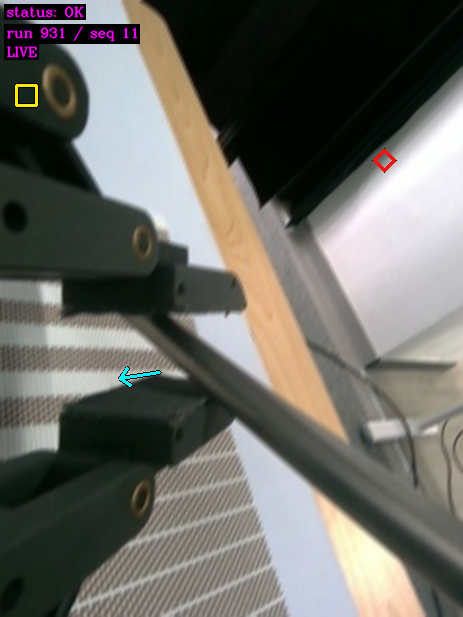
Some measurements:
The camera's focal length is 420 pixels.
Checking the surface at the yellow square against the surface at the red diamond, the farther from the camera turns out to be the surface at the red diamond.
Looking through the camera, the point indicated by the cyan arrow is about 19.2 centimetres away.
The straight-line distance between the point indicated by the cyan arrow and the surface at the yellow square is 15.5 centimetres.
